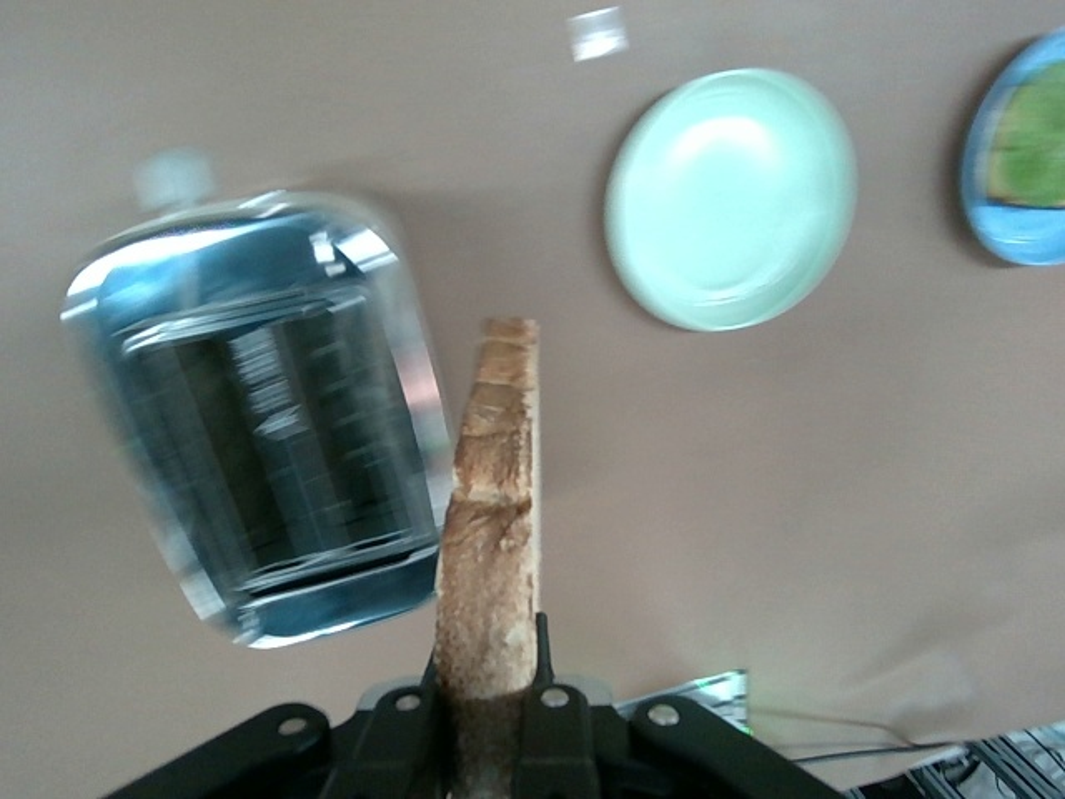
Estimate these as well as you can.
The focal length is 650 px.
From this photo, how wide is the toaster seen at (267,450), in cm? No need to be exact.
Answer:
around 16cm
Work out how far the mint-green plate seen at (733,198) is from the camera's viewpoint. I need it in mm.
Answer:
around 525mm
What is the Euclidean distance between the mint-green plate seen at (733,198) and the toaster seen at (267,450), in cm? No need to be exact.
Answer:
around 40cm
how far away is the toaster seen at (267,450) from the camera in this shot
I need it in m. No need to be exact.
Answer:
around 0.34m
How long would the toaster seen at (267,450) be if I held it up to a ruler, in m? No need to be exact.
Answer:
around 0.24m
